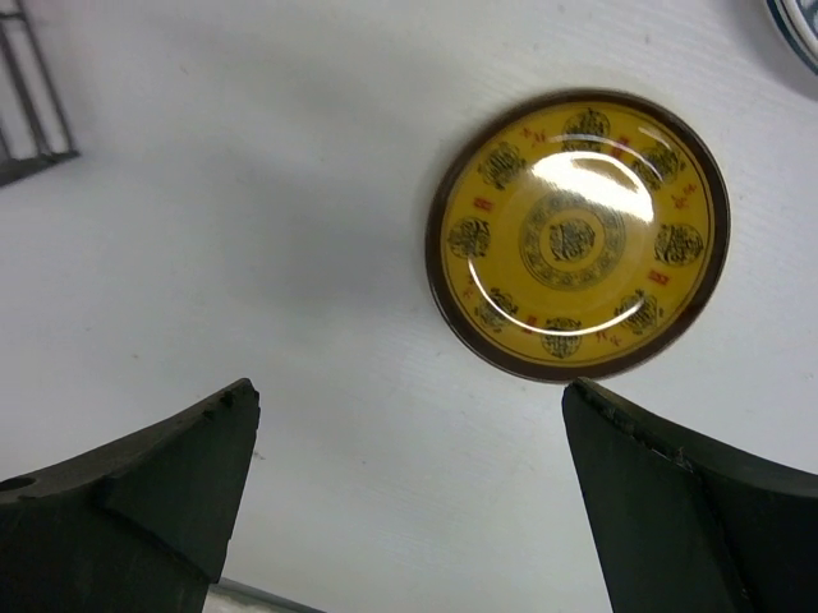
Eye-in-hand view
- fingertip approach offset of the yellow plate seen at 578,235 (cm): 12.1
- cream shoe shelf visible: No.
